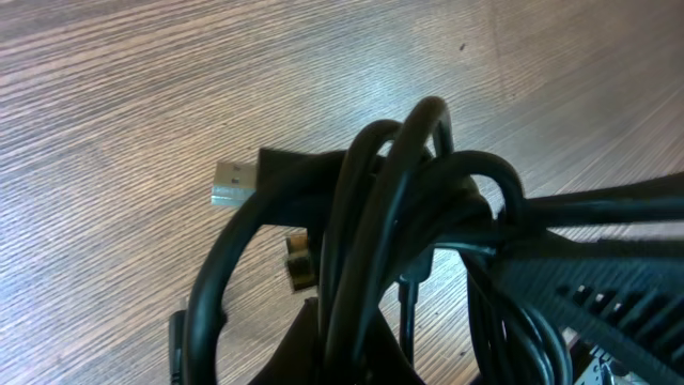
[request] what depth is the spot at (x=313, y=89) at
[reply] 0.227 metres.
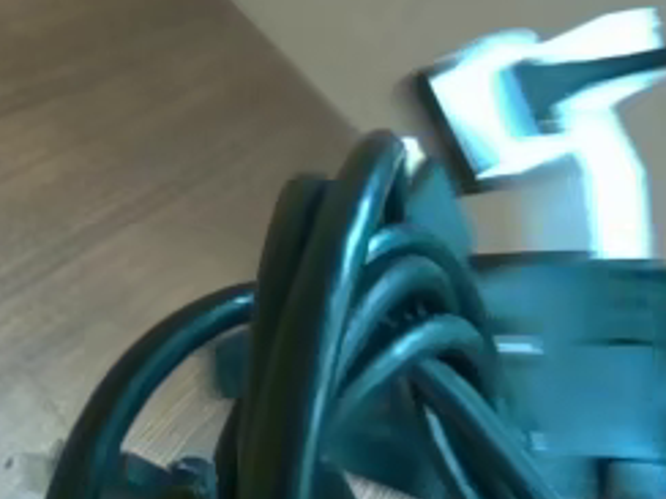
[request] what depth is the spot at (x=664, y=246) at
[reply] 0.821 metres.
